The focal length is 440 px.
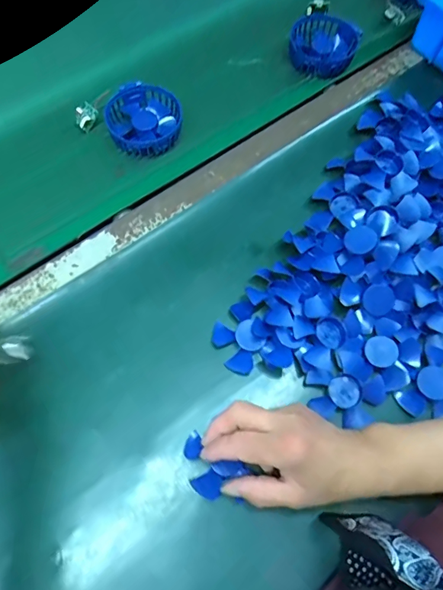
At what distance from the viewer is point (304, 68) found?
1.920ft

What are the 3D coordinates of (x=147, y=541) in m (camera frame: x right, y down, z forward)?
(-0.061, 0.205, 0.361)

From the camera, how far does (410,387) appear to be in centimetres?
41.6

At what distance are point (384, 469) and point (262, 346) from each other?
14.9 cm

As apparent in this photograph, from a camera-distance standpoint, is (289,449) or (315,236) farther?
(315,236)

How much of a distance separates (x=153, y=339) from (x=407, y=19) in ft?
1.982

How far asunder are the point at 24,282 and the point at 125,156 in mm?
188

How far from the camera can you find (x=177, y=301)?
1.483 ft

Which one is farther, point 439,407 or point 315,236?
point 315,236

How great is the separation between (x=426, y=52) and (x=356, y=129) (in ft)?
0.599

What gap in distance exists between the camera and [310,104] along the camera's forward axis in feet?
1.889

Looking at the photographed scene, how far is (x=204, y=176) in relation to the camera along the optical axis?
51.7 centimetres

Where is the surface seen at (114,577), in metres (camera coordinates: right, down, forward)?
(-0.086, 0.227, 0.349)

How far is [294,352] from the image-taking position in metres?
0.421

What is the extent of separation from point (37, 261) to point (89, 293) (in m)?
0.078

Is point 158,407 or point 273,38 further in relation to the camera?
point 273,38

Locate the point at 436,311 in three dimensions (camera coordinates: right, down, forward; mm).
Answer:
(215, 17, 435)

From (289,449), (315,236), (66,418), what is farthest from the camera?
(315,236)

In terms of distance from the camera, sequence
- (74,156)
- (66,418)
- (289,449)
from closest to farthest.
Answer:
(289,449)
(66,418)
(74,156)

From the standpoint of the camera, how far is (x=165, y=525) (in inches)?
14.43

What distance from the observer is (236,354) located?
16.74 inches

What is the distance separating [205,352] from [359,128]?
13.50 inches

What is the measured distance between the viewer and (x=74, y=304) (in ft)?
1.417
